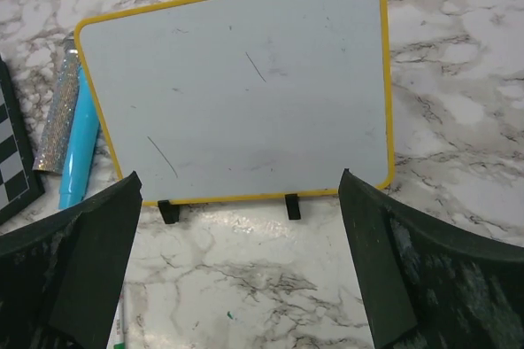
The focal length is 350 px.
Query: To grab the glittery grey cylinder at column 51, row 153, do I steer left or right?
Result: Going by the photo, left.
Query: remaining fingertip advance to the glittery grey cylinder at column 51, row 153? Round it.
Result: Estimated 21 cm.
